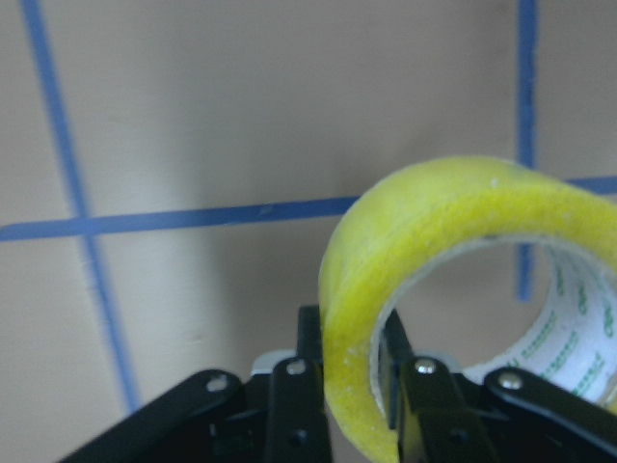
### Which is at less depth: point (395, 194) or point (189, 73)? Reply in plain English.
It's point (395, 194).

### Checking: how far is point (358, 193) from point (223, 315), in inches? No need to be exact. Reply in plain English.
Estimated: 4 in.

### What's the camera depth reading for point (223, 315), in inches? No need to be exact. Reply in plain English.
10 in, roughly.

